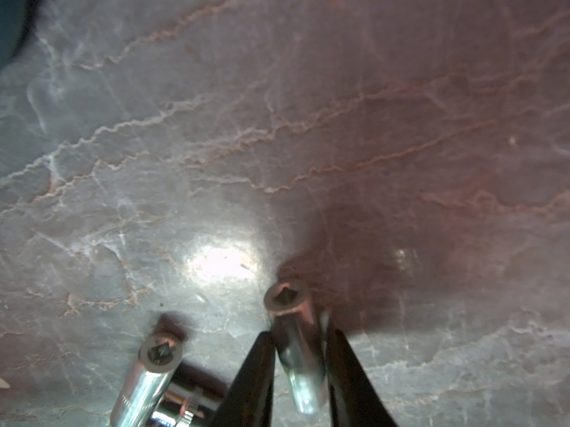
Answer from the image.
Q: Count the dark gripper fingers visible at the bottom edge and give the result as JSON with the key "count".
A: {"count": 2}
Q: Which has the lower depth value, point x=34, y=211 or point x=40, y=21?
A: That would be point x=40, y=21.
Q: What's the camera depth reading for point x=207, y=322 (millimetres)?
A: Looks like 106mm.
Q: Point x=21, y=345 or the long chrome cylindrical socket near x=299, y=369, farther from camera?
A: My answer is point x=21, y=345.
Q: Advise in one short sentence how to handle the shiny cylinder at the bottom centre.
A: Grip it firmly around its sides, as the smooth, rounded metal could slip or roll.
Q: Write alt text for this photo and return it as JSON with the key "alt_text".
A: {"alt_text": "Shiny metal cylinders with square holes in their ends on a grey and brown veined surface, one of them between dark gripper fingers"}
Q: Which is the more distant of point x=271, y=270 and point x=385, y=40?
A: I'd go with point x=271, y=270.
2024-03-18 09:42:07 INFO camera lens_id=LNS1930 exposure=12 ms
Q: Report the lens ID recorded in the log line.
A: LNS1930
